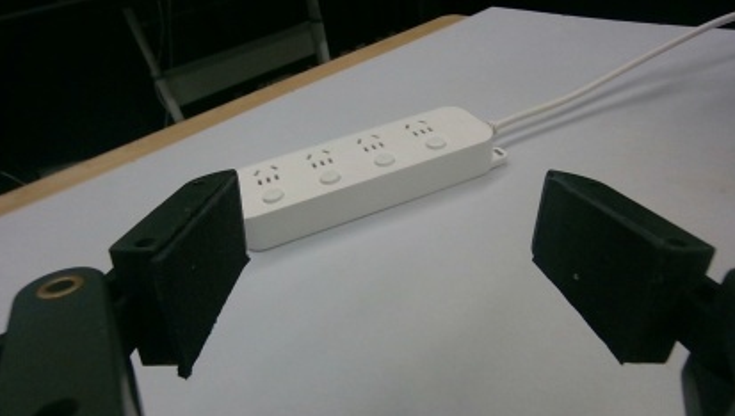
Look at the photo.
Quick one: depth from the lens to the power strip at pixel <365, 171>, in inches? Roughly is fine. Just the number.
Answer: 11
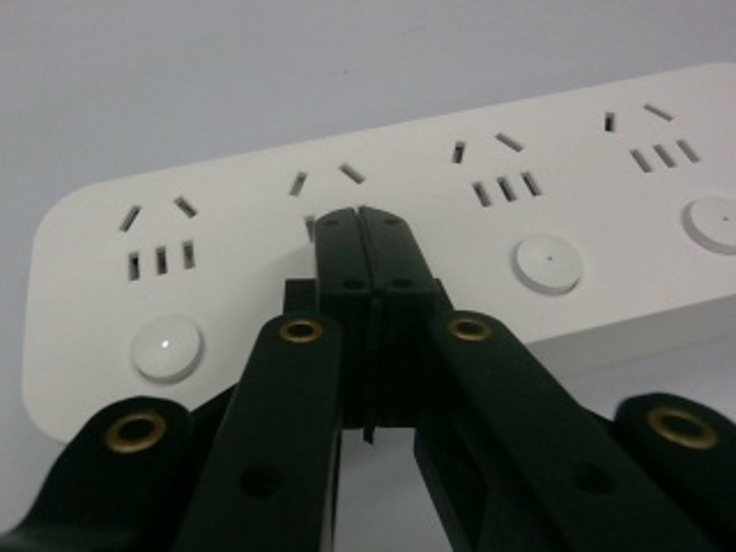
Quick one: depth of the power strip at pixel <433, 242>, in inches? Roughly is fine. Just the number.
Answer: 5
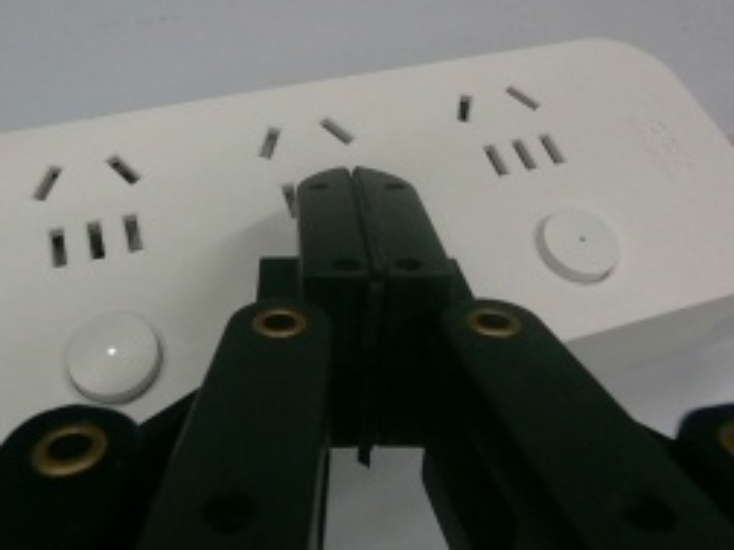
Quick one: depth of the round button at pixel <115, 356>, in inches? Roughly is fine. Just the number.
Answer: 4
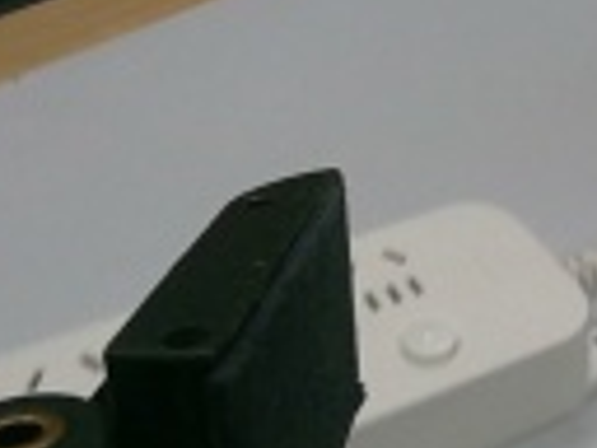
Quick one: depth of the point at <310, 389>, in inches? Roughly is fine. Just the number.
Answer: 4
